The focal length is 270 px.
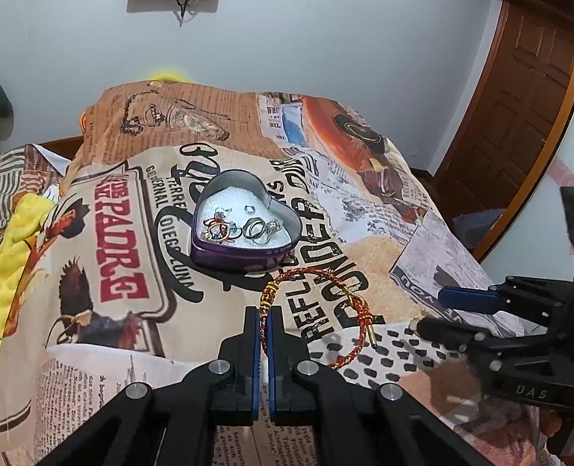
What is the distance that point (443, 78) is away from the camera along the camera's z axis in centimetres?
146.9

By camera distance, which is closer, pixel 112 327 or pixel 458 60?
pixel 112 327

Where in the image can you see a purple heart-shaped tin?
(243,256)

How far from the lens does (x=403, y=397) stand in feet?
0.200

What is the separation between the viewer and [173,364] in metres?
0.143

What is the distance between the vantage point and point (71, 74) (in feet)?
2.602

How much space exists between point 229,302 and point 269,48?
1.336 meters

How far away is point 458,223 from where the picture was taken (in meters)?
1.536

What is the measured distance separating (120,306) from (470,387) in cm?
27.0

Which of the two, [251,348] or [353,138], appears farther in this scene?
[353,138]

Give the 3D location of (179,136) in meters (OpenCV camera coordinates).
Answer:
(-0.167, -0.155, 0.381)

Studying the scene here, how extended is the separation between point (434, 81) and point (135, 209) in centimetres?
204.9

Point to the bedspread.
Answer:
(374,307)

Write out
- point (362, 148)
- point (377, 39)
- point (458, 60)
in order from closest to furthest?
point (362, 148)
point (377, 39)
point (458, 60)

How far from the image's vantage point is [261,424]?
0.128 m

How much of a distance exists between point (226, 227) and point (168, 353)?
119 mm

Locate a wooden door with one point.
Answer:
(526, 97)

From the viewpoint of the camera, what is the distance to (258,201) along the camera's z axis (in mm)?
267

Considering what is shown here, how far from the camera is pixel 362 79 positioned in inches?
54.13

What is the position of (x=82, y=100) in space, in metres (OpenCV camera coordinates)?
(-0.989, -0.686, 0.917)
